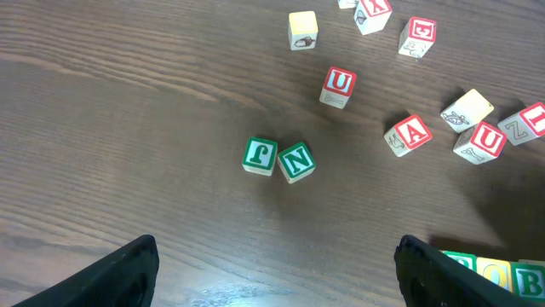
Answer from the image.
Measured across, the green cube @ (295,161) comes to 3 centimetres.
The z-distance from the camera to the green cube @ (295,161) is 27 centimetres.
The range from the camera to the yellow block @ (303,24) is 32 centimetres.
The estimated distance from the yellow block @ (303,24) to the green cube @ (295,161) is 16 centimetres.
